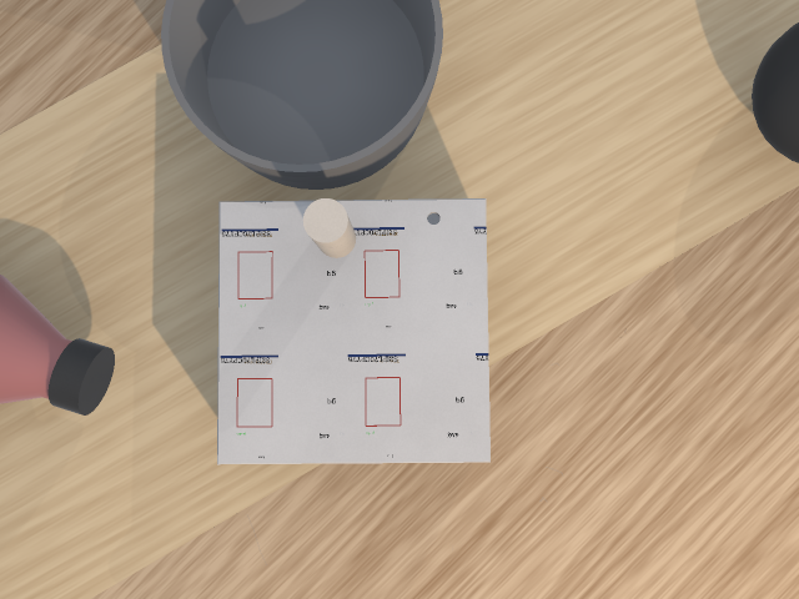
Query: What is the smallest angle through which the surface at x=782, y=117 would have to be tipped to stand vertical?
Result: ~14 deg
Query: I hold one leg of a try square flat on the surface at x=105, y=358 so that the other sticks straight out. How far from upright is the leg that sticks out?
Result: ~90 deg
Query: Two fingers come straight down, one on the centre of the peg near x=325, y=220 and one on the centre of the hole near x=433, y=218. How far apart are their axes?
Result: ~1.6 inches
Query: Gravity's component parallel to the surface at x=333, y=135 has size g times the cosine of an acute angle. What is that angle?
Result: ~90 deg
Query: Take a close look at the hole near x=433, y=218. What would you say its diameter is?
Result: ~0.2 inches
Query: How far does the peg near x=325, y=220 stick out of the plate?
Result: ~1.7 inches
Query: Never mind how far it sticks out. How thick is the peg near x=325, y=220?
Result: ~0.6 inches
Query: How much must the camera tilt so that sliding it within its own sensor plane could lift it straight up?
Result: ~86 deg
